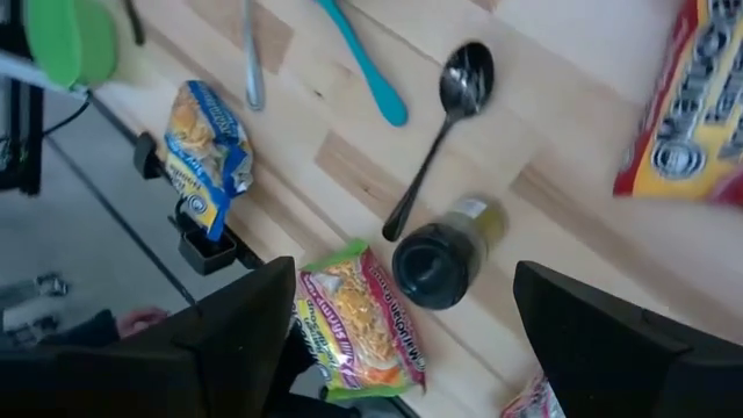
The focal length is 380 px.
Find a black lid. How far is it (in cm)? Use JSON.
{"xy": [432, 260], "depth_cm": 19.9}
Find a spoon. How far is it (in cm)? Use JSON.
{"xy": [468, 76], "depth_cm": 24.7}
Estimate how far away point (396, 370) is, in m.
0.322
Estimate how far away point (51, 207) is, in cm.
269.8
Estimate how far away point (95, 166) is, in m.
2.300
